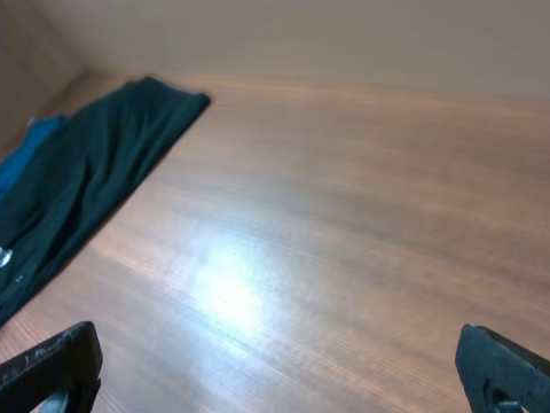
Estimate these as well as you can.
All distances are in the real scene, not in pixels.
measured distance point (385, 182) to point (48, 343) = 16.2 in
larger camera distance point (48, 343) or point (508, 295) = point (508, 295)
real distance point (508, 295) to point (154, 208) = 18.2 in
